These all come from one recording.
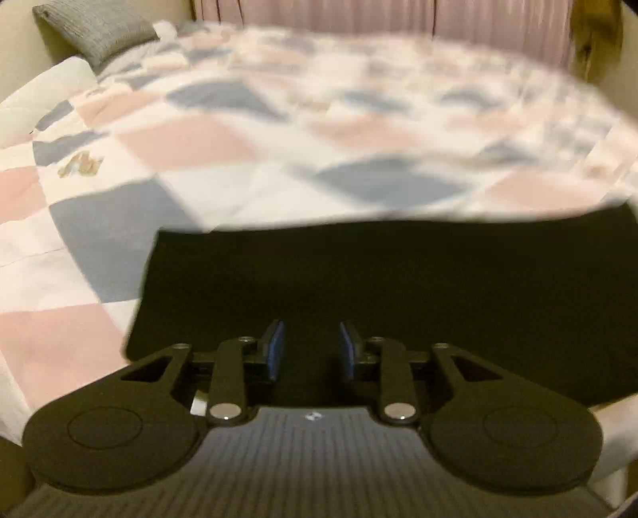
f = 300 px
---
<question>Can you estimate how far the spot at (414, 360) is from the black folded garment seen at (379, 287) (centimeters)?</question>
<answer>approximately 12.0 centimetres</answer>
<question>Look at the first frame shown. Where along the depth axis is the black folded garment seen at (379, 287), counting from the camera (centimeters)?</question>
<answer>approximately 20.9 centimetres</answer>
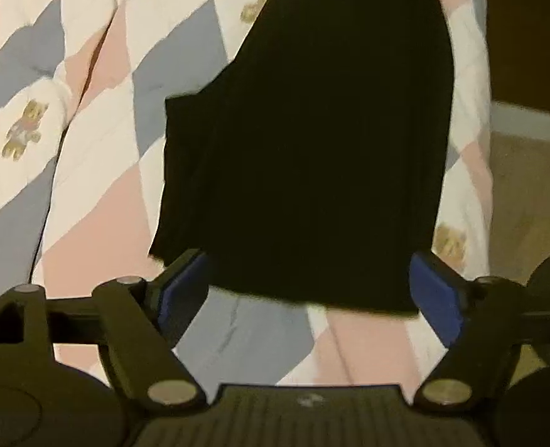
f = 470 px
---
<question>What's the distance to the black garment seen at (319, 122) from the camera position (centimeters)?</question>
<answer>approximately 43.2 centimetres</answer>
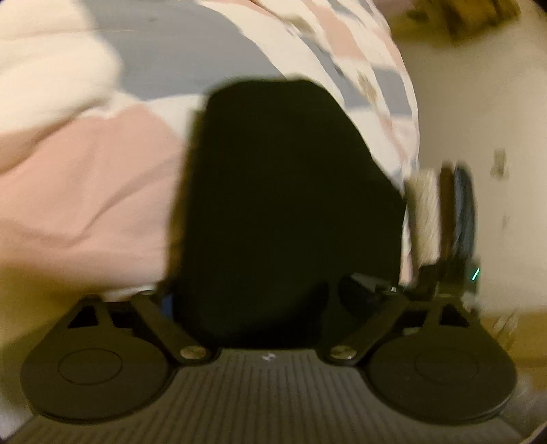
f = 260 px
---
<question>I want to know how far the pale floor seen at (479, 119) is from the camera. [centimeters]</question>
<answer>approximately 111.0 centimetres</answer>
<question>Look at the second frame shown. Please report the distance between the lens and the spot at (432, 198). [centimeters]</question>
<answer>approximately 40.4 centimetres</answer>
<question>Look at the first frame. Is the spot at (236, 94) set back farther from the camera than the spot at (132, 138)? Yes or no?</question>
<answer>yes</answer>
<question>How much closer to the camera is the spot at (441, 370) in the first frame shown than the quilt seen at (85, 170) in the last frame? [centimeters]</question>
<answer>2.1 centimetres</answer>
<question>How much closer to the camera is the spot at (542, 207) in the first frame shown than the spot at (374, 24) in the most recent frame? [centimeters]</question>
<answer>17.4 centimetres</answer>
